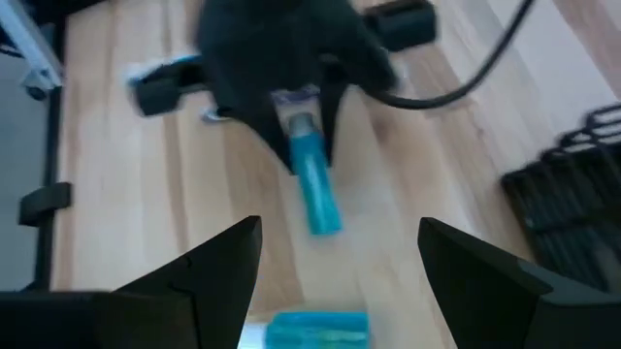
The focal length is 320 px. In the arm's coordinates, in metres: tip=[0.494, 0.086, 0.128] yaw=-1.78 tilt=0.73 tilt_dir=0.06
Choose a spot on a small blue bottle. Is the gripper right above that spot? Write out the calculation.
Small blue bottle: at (298, 330)
Where the gripper would land: (367, 260)
Error right in the image ≈ -0.048 m
Error up in the image ≈ -0.046 m
Image right, in the arm's axes = (cos(yaw), sin(yaw)) = (cos(-1.78), sin(-1.78)) = (-0.208, -0.978)
Image up, in the arm's axes = (-sin(yaw), cos(yaw)) = (0.978, -0.208)
Move = error right * image right + error up * image up = -0.048 * (-0.208, -0.978) + (-0.046) * (0.978, -0.208) = (-0.035, 0.057) m
Target = tip + move = (0.494, 0.086) + (-0.035, 0.057) = (0.459, 0.143) m
Distance to move = sqrt((-0.035)^2 + 0.057^2) = 0.067 m
Lined up (within 0.02 m)? 0.067 >= 0.02, so no
